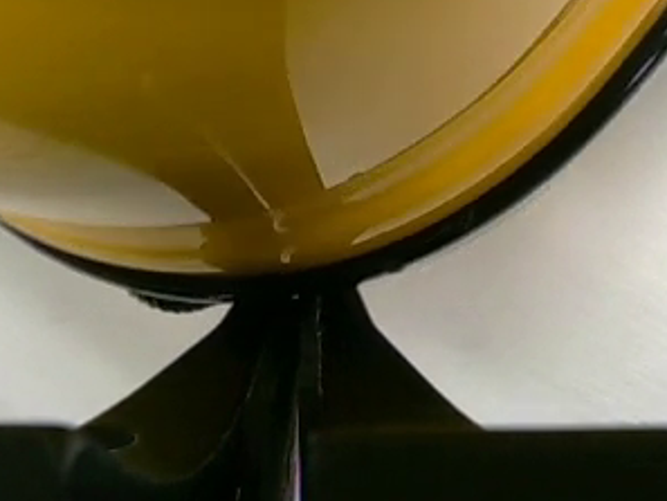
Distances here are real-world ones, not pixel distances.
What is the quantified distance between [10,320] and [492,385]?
15.1cm

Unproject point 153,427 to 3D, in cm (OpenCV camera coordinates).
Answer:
(-1.6, 1.5, 7.9)

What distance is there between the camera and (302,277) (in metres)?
0.121

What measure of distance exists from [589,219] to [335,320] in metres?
0.142

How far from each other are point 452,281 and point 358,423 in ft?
0.547

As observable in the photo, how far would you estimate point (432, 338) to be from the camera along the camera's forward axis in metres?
0.246

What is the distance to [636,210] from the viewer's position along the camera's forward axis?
9.08 inches

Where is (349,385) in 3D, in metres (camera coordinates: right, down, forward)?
(0.002, 0.013, 0.090)

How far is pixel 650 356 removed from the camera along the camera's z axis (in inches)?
9.02

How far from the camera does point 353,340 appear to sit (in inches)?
4.07

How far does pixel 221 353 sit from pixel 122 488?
0.058 m

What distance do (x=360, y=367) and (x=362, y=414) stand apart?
0.042 ft

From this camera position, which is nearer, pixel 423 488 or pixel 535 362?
pixel 423 488

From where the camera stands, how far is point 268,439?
7.6 centimetres

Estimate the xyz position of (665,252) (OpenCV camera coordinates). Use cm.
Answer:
(8.5, 0.0, 22.9)

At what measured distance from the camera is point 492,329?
0.791 feet

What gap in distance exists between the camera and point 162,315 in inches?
10.59

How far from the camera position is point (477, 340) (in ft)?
0.794

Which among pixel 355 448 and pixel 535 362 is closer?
pixel 355 448
